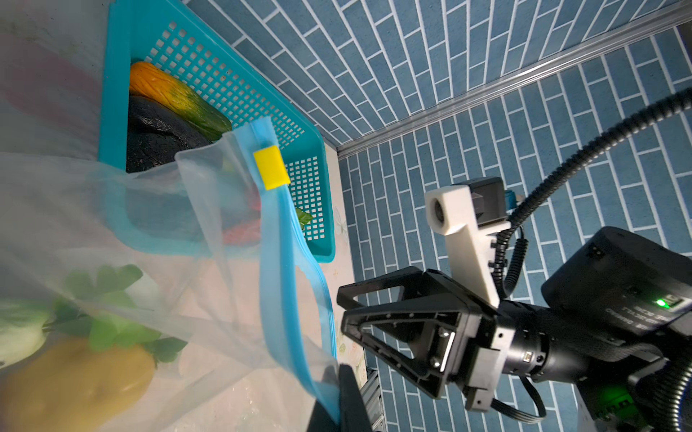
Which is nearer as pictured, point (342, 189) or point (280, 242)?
point (280, 242)

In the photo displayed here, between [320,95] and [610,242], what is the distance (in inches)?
24.30

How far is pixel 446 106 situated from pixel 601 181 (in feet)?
1.35

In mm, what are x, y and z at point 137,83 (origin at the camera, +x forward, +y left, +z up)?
(276, 226, 163)

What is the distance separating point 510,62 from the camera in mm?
611

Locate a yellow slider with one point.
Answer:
(271, 166)

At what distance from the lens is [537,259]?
2.047 feet

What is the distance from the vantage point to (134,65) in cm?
27.6

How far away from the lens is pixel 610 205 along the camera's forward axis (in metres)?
0.56

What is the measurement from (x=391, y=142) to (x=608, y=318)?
0.76 meters

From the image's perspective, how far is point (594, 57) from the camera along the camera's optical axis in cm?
58.9

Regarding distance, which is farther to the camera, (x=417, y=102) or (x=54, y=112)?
(x=417, y=102)

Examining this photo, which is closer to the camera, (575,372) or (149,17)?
(575,372)

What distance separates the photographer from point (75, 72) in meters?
0.27

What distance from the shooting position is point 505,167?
668mm

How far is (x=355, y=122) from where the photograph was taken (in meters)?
0.76

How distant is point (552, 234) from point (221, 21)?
843mm

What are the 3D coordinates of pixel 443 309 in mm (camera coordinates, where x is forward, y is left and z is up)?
(161, -71, -46)
